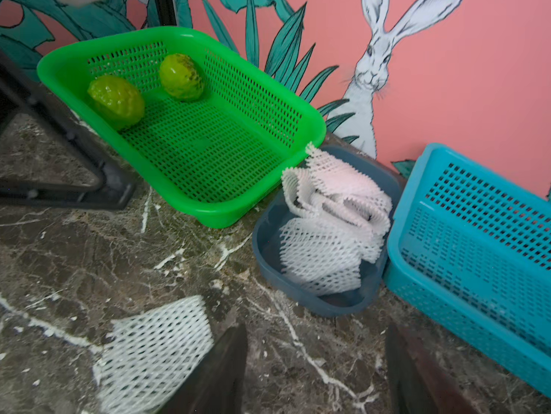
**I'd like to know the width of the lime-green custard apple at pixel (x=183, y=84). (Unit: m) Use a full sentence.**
The real-world width of the lime-green custard apple at pixel (x=183, y=84) is close to 0.067 m.

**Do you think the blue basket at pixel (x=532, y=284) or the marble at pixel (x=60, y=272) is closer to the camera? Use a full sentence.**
Between the marble at pixel (x=60, y=272) and the blue basket at pixel (x=532, y=284), the nearer to the camera turns out to be the marble.

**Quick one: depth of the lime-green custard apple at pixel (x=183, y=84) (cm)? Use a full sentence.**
The camera is separated from the lime-green custard apple at pixel (x=183, y=84) by 45.4 cm.

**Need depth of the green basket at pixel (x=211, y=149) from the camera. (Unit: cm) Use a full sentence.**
The range from the camera to the green basket at pixel (x=211, y=149) is 43.8 cm.

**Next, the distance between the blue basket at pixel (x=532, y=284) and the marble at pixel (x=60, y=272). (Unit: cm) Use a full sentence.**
Measured in 3D, the distance from the blue basket at pixel (x=532, y=284) to the marble at pixel (x=60, y=272) is 69.7 cm.

